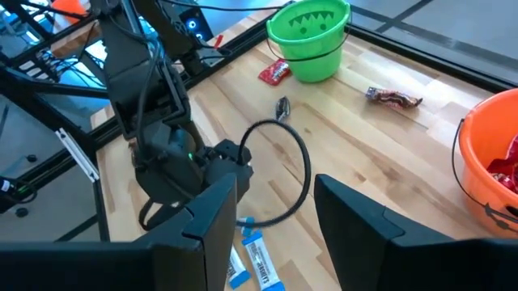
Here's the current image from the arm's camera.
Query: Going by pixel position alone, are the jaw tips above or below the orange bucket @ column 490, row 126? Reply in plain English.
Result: The jaw tips appear below the orange bucket @ column 490, row 126 in the picture.
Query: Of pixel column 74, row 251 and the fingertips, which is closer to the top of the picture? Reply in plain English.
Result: The fingertips are nearer the top of the picture than pixel column 74, row 251.
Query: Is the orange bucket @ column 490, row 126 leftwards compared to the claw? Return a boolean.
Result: False
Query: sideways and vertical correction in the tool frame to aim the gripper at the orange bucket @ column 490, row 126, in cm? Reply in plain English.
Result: It's 27.2 cm right and 3.7 cm down.
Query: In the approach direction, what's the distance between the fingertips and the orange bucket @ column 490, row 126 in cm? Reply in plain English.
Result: Around 21.0 cm forward.
